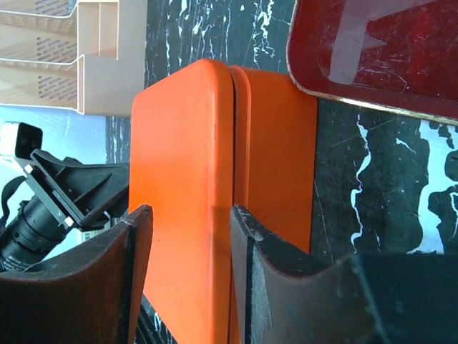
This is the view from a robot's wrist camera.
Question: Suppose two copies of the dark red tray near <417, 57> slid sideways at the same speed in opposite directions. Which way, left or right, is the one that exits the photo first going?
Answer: right

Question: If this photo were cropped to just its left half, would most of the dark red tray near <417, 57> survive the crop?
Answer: no

